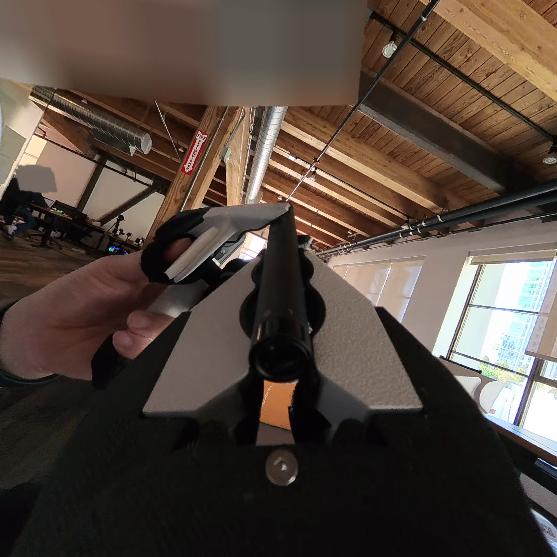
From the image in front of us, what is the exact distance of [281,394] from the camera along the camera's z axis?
0.467 metres

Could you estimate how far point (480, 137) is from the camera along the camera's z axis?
118.62 inches

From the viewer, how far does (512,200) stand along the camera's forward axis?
3020mm

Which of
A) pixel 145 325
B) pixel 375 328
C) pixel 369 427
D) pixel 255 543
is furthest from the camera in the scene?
pixel 145 325

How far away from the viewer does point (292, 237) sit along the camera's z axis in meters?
0.135

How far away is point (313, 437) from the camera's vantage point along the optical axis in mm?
110

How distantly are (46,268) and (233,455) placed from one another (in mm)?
5214

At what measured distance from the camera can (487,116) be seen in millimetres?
2732

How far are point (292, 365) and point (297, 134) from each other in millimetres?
4282

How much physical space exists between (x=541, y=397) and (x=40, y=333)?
4.392 metres

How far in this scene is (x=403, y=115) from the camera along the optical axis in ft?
9.291

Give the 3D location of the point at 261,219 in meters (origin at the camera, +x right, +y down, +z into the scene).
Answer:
(-0.009, -0.034, 0.157)

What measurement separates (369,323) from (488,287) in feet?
16.882

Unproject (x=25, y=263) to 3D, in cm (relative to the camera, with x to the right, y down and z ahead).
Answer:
(-344.9, -20.1, 381.6)

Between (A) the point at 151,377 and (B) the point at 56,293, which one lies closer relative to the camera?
(A) the point at 151,377

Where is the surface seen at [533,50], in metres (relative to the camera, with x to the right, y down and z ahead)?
(1.809, -1.610, 1.849)

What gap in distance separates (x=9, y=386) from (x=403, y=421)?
10.13 inches

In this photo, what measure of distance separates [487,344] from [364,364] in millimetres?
4835

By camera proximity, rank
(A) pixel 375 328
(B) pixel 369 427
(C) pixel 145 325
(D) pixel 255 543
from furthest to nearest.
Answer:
(C) pixel 145 325, (A) pixel 375 328, (B) pixel 369 427, (D) pixel 255 543

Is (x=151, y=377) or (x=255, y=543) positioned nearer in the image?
(x=255, y=543)

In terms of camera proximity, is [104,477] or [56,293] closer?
[104,477]

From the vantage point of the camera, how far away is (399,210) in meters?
4.751

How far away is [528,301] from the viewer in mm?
3455
